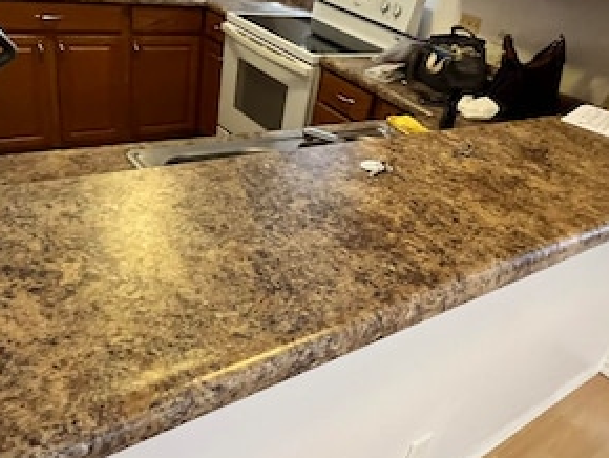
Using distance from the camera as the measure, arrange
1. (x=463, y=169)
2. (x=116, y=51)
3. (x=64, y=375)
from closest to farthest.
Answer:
(x=64, y=375), (x=463, y=169), (x=116, y=51)

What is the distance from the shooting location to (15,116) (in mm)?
2838

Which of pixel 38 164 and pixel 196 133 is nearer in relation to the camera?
pixel 38 164

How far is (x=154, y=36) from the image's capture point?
2996mm

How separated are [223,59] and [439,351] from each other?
2.33 meters

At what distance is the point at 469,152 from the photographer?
1.05 metres

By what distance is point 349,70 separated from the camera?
7.44 feet

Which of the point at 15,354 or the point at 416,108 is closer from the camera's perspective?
the point at 15,354

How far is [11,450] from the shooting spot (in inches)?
16.5

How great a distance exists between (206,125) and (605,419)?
256 cm

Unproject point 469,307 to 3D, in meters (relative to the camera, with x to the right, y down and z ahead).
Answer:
(0.32, 0.15, 1.06)

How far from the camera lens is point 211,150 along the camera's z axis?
116 cm

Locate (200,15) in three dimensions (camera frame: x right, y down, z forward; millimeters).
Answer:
(-571, -1182, 3060)

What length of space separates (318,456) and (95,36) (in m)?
2.56

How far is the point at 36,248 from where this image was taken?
617 mm

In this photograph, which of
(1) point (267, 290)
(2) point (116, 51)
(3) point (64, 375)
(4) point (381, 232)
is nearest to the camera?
(3) point (64, 375)

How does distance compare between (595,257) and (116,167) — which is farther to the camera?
(595,257)

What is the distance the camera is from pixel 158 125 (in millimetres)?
3265

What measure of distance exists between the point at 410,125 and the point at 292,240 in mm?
779

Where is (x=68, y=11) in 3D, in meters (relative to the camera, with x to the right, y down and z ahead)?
(-1.15, -1.06, 2.71)

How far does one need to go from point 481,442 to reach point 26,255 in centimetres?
152

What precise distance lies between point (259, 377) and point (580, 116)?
1175 mm

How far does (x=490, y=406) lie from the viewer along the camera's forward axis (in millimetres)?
1535
